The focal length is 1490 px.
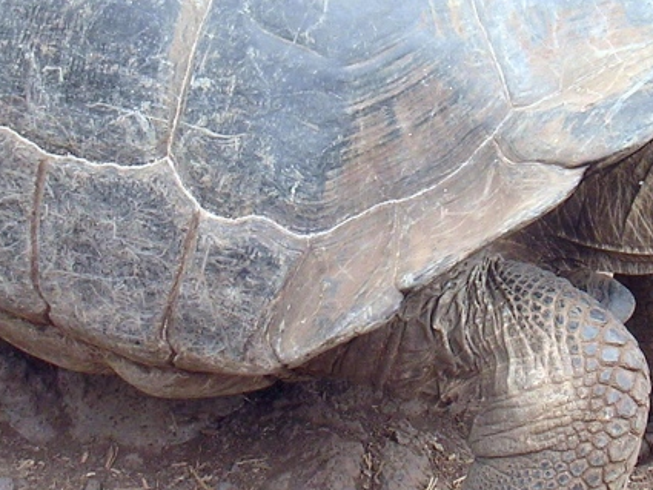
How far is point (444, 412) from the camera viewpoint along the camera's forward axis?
11.4 feet

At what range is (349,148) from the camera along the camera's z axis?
280cm

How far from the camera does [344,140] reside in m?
2.80

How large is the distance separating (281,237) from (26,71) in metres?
0.65

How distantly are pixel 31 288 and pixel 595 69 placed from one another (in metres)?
1.24

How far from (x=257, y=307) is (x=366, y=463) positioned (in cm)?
86

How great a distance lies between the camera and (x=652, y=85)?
2.76 m

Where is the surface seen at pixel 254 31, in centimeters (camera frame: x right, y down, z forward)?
(-14, -41, 284)

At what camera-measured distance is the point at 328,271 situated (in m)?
2.81

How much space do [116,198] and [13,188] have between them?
0.26 metres

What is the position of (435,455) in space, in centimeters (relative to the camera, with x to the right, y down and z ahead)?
(27, 51, 366)

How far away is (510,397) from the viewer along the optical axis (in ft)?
9.40

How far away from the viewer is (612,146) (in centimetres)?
268

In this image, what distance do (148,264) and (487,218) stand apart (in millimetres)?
687

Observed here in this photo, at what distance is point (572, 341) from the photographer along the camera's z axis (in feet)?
9.33

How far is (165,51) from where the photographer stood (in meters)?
2.90

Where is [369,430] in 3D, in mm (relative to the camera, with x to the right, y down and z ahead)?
(106, 451, 3681)

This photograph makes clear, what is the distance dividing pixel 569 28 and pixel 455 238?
50cm
